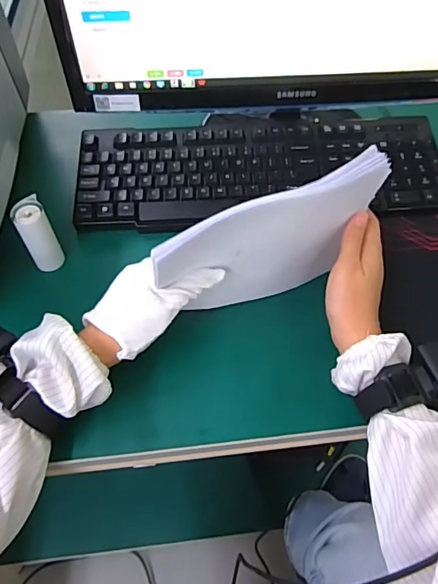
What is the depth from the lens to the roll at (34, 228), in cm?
50.7
